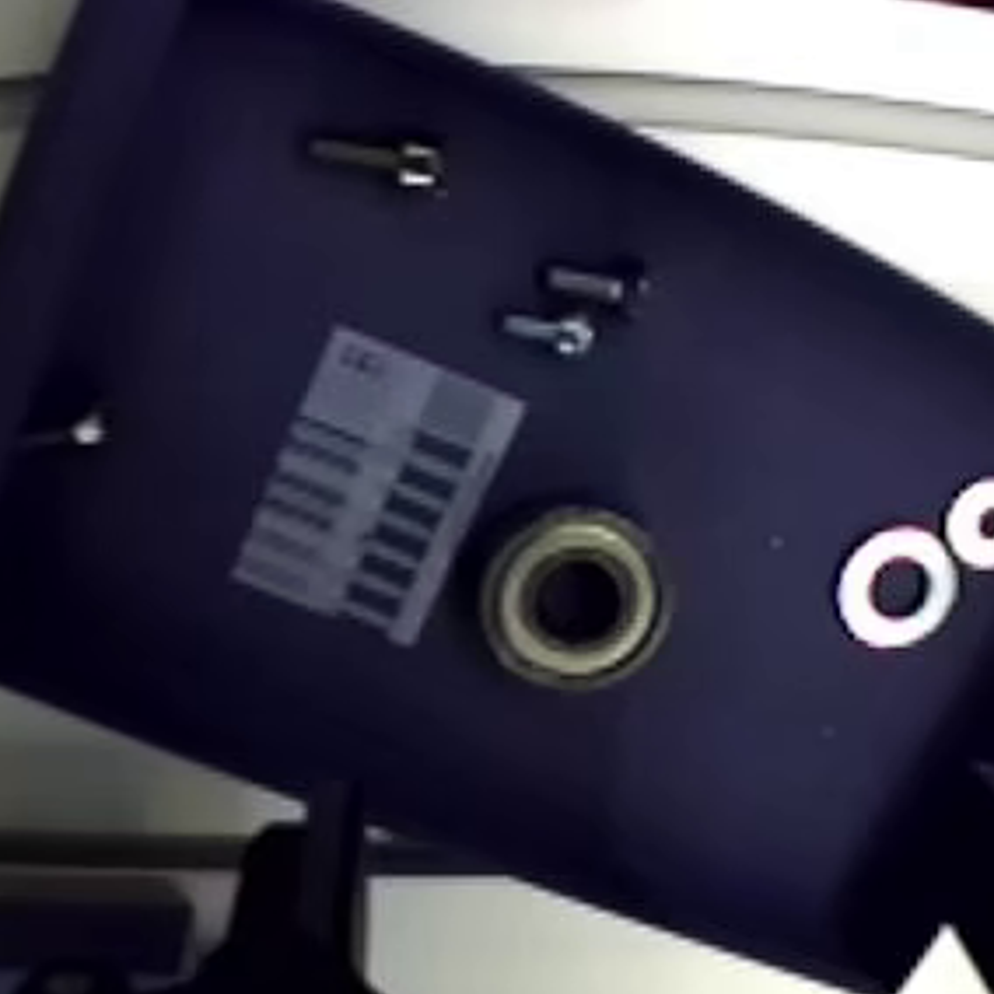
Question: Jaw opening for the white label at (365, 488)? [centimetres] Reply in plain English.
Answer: To grasp the white label at (365, 488), the gripper must open about 3.6 centimetres.

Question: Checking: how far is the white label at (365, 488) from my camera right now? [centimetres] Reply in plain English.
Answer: The white label at (365, 488) has a depth from the camera of 23.7 centimetres.

